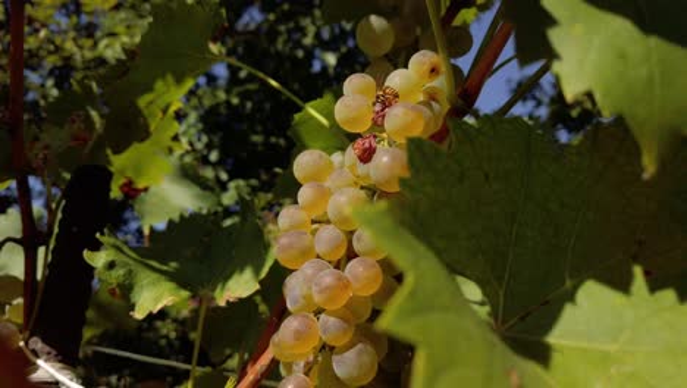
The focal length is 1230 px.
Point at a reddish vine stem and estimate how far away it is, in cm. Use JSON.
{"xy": [483, 68], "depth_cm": 44.9}
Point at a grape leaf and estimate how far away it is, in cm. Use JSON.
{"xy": [187, 262], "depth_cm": 58.1}
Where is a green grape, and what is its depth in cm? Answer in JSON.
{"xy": [389, 168], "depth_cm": 41.5}
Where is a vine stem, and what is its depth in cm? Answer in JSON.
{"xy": [276, 87], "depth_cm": 54.3}
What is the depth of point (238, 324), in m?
0.64
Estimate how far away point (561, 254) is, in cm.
39.8
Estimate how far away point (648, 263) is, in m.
0.40
